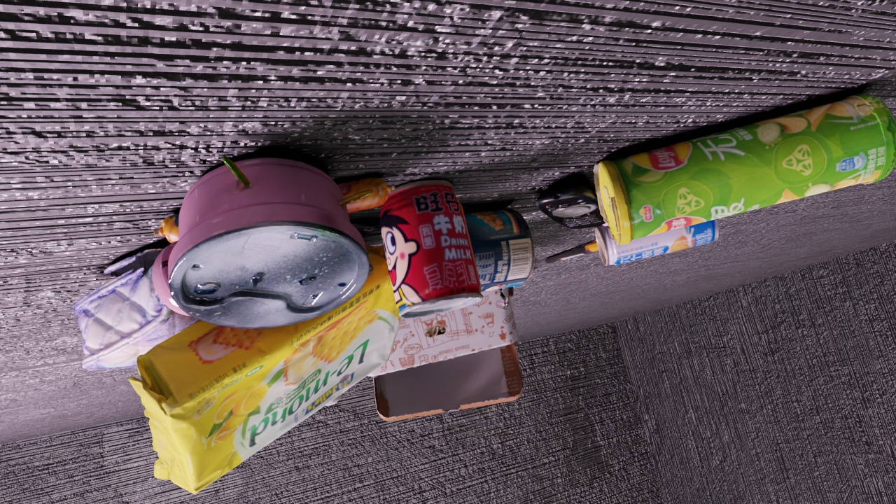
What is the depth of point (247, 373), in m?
0.509
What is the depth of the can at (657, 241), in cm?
77.5
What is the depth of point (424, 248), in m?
0.461
